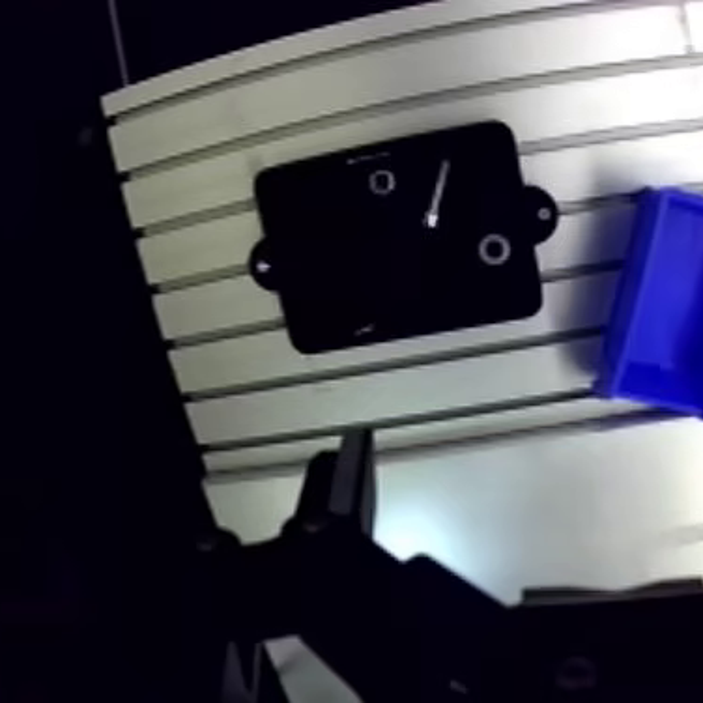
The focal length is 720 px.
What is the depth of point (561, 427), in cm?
58.3
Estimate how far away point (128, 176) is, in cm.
55.5
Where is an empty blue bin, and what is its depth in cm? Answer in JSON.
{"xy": [694, 300], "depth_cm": 53.8}
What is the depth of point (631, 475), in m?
0.581
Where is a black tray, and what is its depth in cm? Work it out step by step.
Position in the image: (352, 300)
Edge pixels: (250, 266), (557, 210)
Apparent size = √((557 - 250)² + (266 - 210)²) = 312 px
Physical size ≈ 24.2 cm
Depth = focal length · physical size / apparent size = 720 · 24.2 / 312 = 55.8 cm
